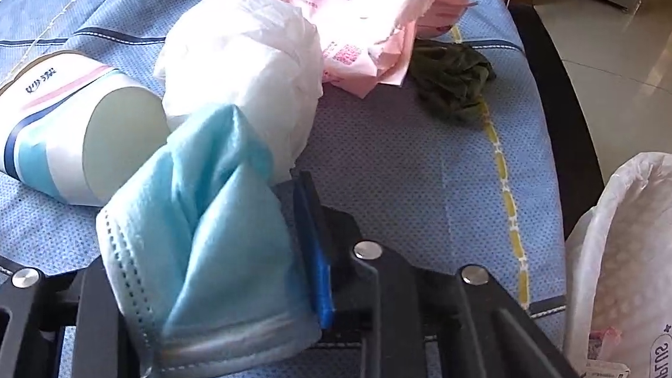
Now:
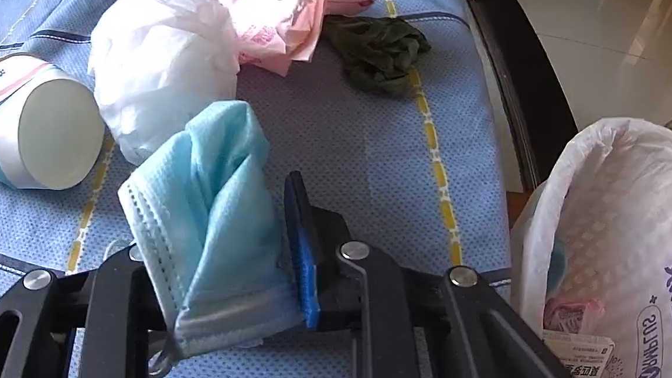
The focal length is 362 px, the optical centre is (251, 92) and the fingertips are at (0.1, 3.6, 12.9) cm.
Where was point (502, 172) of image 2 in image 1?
[559, 202]
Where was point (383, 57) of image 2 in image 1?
[459, 84]
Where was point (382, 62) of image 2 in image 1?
[458, 89]
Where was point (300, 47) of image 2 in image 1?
[390, 71]
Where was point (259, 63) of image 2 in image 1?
[338, 82]
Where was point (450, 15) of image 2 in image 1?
[511, 44]
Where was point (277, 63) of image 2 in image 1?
[360, 84]
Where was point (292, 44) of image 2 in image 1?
[382, 67]
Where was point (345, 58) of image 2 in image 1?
[420, 84]
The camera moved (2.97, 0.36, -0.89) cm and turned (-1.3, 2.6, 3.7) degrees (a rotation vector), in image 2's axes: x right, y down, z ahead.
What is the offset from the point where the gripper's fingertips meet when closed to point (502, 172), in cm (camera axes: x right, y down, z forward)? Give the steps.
Match in image 1: (559, 202)
Lens distortion: too large to triangulate
Depth ≈ 13.7 cm
Right of the camera ≈ 11.8 cm
Down from the camera ≈ 3.8 cm
From the fingertips = (right, down, depth) - fingertips = (11.8, 3.8, 13.7) - (0.1, 3.6, 12.9) = (11.7, 0.2, 0.8) cm
Would the fingertips close on that exact spot? no
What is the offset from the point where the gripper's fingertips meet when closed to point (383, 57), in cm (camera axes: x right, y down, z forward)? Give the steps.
Match in image 1: (459, 84)
Lens distortion: too large to triangulate
Depth ≈ 17.3 cm
Right of the camera ≈ 6.6 cm
Down from the camera ≈ -1.8 cm
From the fingertips = (right, down, depth) - fingertips = (6.6, -1.8, 17.3) - (0.1, 3.6, 12.9) = (6.5, -5.4, 4.4) cm
Would the fingertips close on that exact spot? no
